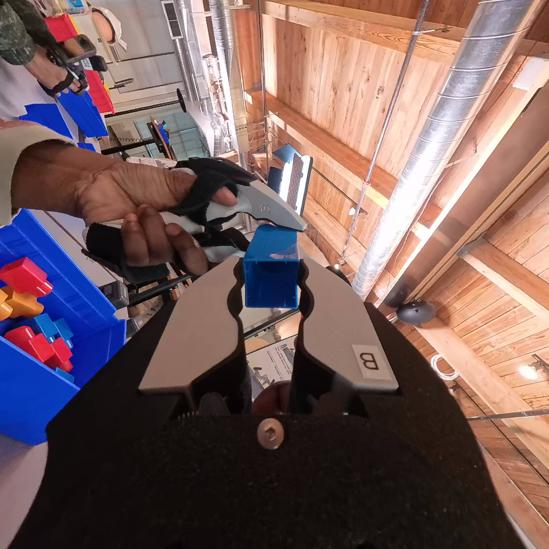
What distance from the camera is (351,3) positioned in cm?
242.1

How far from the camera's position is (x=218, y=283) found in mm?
102

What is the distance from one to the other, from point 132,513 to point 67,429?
2.8cm

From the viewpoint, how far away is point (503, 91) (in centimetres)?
168.7

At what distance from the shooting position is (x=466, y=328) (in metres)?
2.744

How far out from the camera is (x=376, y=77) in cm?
249.4

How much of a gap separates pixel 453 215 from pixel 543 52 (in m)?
1.019

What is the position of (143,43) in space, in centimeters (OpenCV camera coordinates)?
(-277.7, -489.1, 487.9)

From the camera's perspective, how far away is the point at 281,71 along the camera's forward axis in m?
3.909

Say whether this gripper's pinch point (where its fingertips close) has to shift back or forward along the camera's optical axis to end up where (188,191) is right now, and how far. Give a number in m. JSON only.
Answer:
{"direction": "forward", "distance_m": 0.037}

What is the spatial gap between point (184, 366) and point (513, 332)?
3.344 meters

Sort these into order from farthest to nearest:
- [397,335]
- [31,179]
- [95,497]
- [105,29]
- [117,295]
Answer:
[105,29], [117,295], [31,179], [397,335], [95,497]

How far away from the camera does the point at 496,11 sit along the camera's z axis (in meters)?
1.052

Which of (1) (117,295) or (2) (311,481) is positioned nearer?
(2) (311,481)

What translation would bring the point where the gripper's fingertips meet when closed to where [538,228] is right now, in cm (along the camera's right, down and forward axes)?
(209.2, -35.5, 168.1)

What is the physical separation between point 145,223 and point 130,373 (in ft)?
0.423

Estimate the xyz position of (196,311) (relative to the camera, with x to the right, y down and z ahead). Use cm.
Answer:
(-3.0, 1.4, 8.7)

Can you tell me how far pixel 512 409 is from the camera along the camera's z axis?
2.440 metres

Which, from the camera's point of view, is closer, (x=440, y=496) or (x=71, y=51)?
(x=440, y=496)

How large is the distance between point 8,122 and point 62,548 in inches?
8.97

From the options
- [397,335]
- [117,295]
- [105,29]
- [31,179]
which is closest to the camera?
[397,335]

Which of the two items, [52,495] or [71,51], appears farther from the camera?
[71,51]

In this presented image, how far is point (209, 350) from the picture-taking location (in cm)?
7.2

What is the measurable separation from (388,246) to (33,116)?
2.461 meters

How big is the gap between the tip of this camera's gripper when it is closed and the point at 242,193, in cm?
6.9

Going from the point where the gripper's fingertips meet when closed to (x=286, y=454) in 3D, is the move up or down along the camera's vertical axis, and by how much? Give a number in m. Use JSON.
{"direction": "down", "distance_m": 0.045}

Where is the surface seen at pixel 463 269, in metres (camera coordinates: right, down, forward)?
(2.053, -0.051, 2.500)
